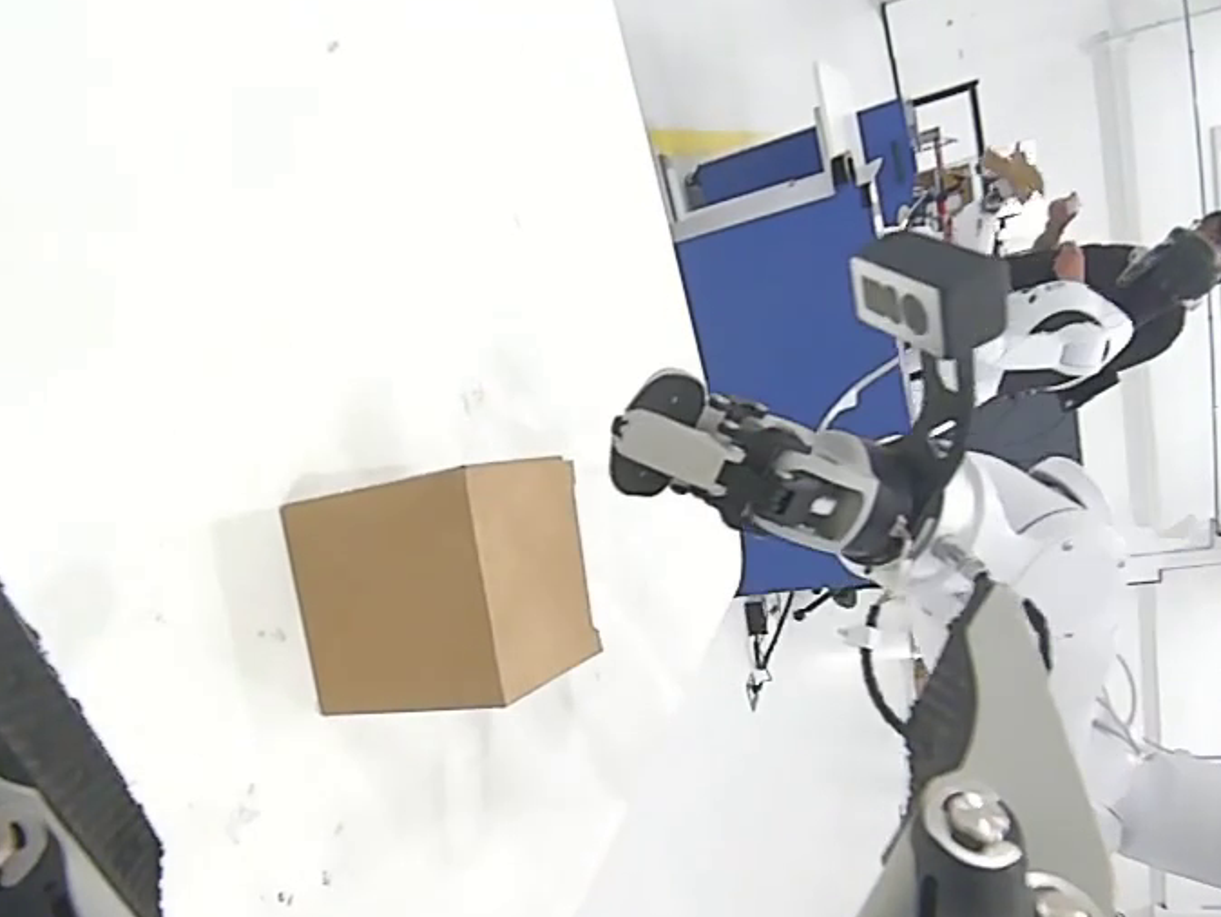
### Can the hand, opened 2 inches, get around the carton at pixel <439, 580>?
No.

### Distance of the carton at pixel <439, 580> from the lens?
About 29.5 centimeters.

